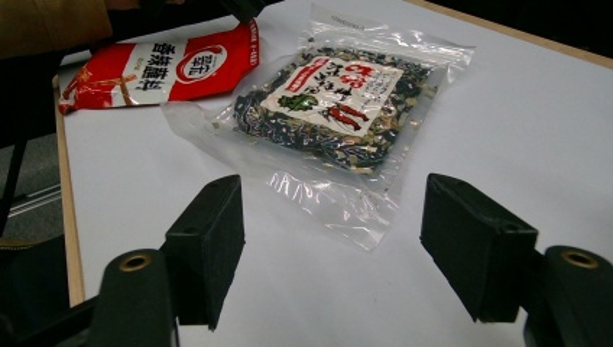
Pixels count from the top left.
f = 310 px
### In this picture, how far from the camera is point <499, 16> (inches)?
Roughly 54 in.

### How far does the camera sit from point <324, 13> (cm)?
Estimated at 38 cm.

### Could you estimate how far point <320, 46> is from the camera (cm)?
Around 37 cm.

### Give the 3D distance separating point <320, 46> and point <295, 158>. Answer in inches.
Straight line: 8 in.

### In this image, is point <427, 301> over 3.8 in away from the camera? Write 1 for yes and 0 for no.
1

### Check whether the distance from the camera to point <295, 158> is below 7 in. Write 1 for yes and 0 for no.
0

